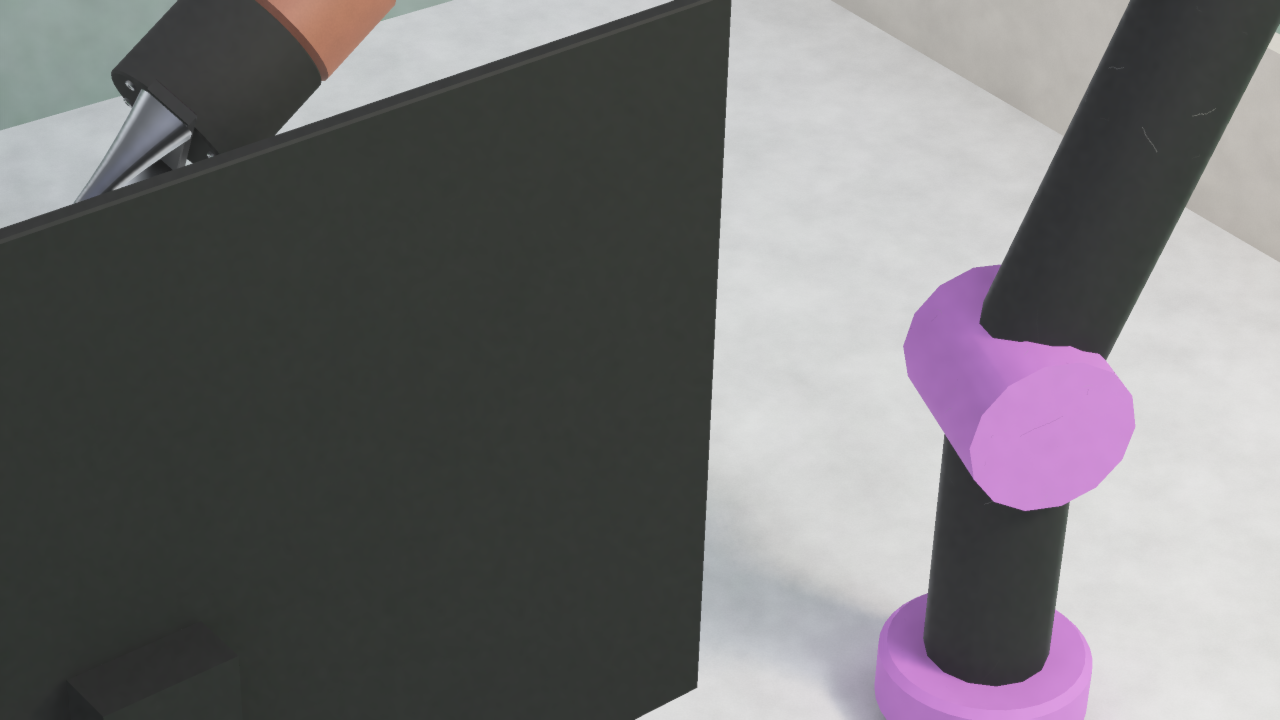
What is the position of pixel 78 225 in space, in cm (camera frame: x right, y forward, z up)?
(-18.0, 92.2, 4.3)

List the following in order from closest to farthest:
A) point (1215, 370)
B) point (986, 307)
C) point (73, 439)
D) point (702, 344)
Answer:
point (73, 439) < point (702, 344) < point (986, 307) < point (1215, 370)

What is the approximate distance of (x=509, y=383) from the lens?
42.81 inches

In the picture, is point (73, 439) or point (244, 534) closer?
point (73, 439)

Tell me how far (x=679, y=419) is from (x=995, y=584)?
0.269m

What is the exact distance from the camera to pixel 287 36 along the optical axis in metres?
1.169

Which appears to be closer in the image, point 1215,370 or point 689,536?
point 689,536

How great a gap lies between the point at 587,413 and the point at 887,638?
1.174 feet

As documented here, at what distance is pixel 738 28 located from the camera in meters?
2.070

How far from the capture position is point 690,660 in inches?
48.86

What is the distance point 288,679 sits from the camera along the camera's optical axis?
3.549ft

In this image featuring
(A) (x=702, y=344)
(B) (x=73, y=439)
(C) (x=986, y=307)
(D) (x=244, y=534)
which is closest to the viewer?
(B) (x=73, y=439)

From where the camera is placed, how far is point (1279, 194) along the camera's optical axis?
179.7 centimetres

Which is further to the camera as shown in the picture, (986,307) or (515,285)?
(986,307)

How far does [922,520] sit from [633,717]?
0.381m

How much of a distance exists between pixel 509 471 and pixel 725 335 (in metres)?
0.626

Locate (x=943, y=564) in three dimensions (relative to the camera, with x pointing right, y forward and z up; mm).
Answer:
(146, 1382, -99)

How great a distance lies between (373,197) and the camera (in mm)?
1000

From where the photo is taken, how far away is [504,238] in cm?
105.1

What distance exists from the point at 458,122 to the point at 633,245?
0.376 feet

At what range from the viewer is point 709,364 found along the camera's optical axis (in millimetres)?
1159

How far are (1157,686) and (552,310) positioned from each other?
512 mm

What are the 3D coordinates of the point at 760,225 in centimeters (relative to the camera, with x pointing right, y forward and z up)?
(7.7, 183.6, 8.6)
